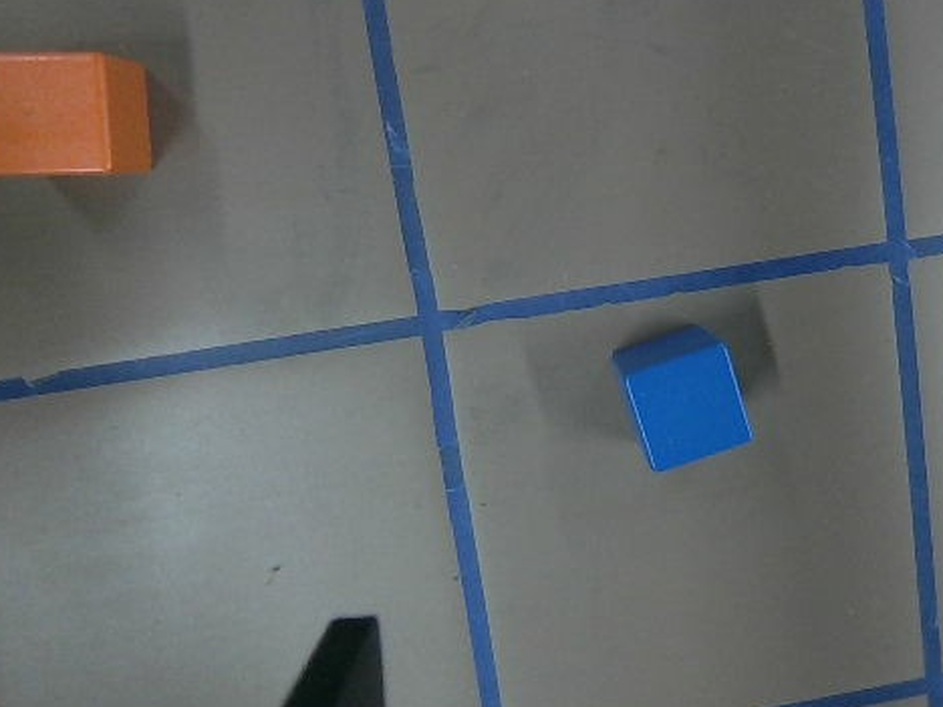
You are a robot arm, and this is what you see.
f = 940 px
Operator: Say whether the arm needs to shift left or right to align with the blue block.
Robot: right
Operator: Along the gripper's pointing direction, would the blue block lie beyond a 7 inches advance? (yes/no)
Robot: yes
